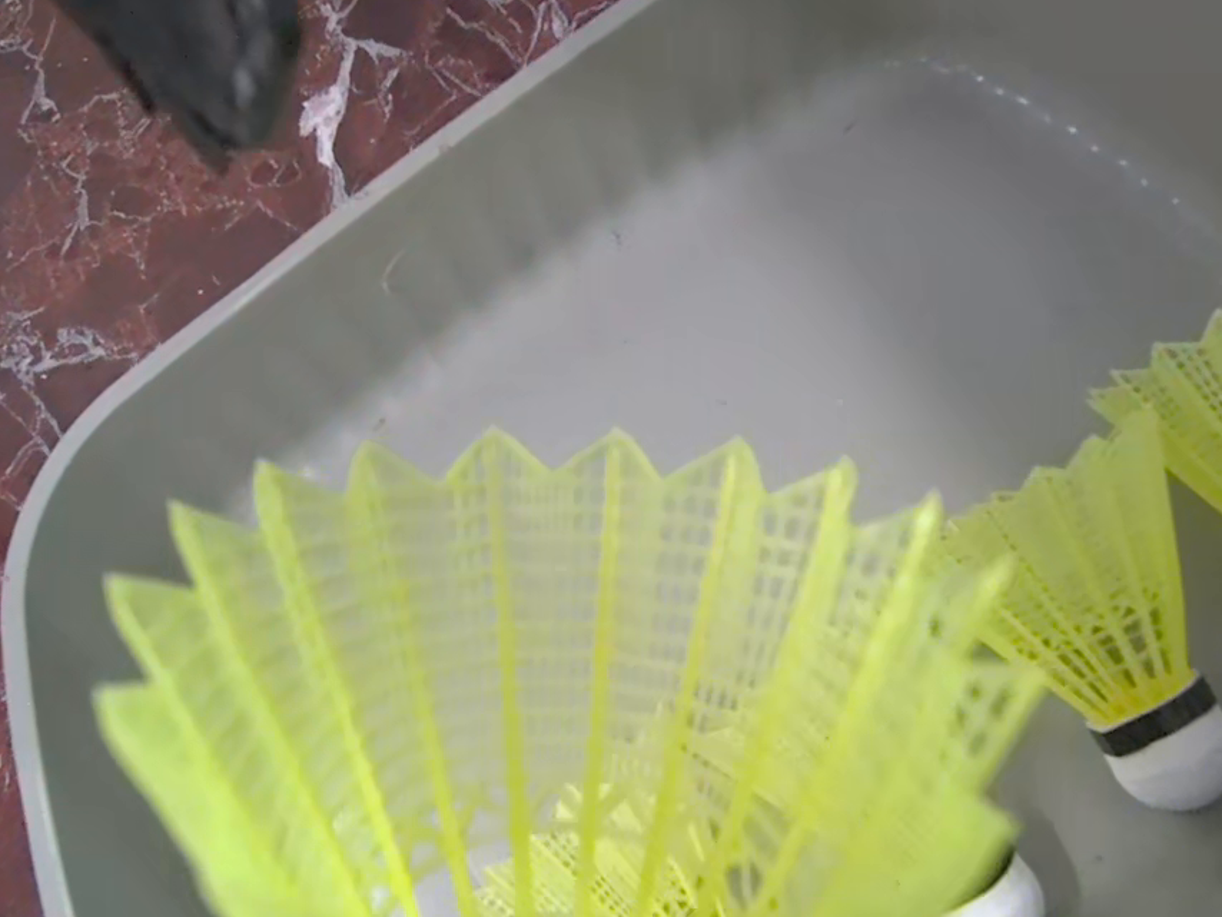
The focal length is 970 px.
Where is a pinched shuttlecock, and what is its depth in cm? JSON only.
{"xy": [1082, 525], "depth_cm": 20.1}
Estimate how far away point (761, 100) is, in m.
0.318
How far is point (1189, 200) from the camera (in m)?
0.265
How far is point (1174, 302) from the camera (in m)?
0.262
